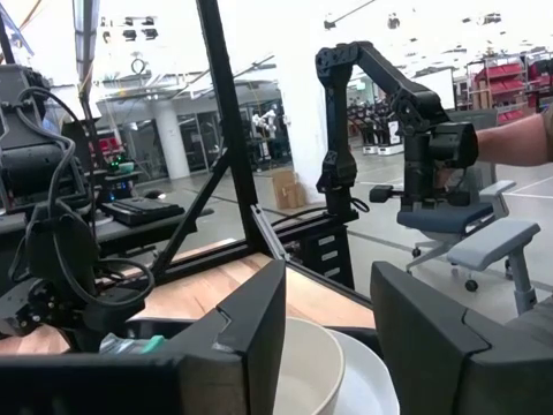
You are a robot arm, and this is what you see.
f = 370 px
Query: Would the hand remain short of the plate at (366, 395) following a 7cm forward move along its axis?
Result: yes
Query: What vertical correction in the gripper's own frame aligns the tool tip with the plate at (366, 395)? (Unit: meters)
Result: 0.226m down
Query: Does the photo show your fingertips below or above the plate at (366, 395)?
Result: above
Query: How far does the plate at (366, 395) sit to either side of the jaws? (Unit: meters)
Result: 0.057m right
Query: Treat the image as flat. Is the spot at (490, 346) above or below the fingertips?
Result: below
